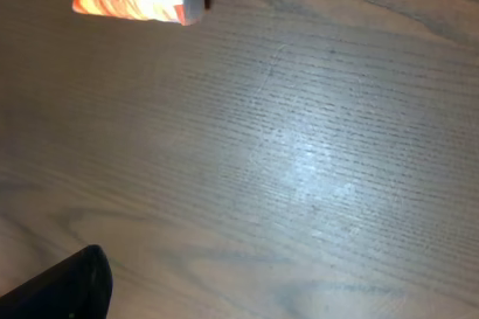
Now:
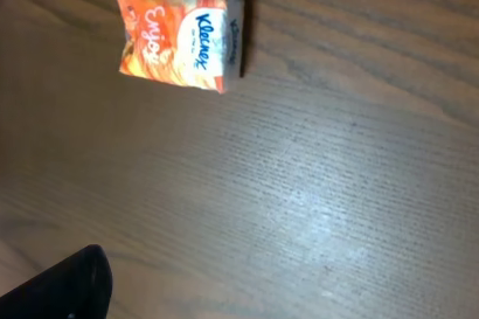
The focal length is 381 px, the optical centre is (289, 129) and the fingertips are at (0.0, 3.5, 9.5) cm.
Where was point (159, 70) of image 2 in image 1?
[113, 3]
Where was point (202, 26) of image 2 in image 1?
out of view
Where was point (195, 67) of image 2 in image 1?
out of view
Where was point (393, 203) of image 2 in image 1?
[378, 134]
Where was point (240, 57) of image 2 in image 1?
out of view
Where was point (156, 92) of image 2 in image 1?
[118, 33]
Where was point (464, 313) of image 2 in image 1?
[455, 242]
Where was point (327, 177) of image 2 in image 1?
[308, 111]
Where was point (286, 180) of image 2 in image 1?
[266, 118]
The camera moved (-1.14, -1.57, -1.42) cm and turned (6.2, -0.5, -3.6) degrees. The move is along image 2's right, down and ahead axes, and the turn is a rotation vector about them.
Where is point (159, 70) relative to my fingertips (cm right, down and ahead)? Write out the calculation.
Same point in image 1: (113, 3)
Lens distortion: small
Without the rotation = (113, 3) rotated by (-6.2, 0.5, 3.6) degrees = (129, 37)
Shift in y = 37 - 70 = -33 px
Pixels from centre = 37 - 129 = -92 px
Depth = (focal length * move down - pixels from centre * move ahead) / shift = (381 * (-1.57) - (-92) * (-1.42)) / (-33) = (-598.17 - 130.64) / (-33) = -728.81 / (-33) = 22.1 cm
Right of the camera = (x - centre x) * depth / focal length = (159 - 289) * 22.1 / 381 = -7.5 cm
Down from the camera = (y - centre y) * depth / focal length = (70 - 129) * 22.1 / 381 = -3.4 cm
From the fingertips = (right, down, depth) - fingertips = (-7.5, -3.4, 22.1) - (0.0, 3.5, 9.5) = (-7.5, -6.9, 12.6) cm
Between the fingers? no
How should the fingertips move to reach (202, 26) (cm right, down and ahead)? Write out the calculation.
Same point in image 1: out of view, so can't triangulate
Depth ~ 20.0 cm
Right of the camera = (x - centre x) * depth / focal length = (202 - 289) * 20.0 / 381 = -4.6 cm
Down from the camera = (y - centre y) * depth / focal length = (26 - 129) * 20.0 / 381 = -5.4 cm
From the fingertips = (right, down, depth) - fingertips = (-4.6, -5.4, 20.0) - (0.0, 3.5, 9.5) = (-4.6, -8.9, 10.5) cm
Between the fingers? no
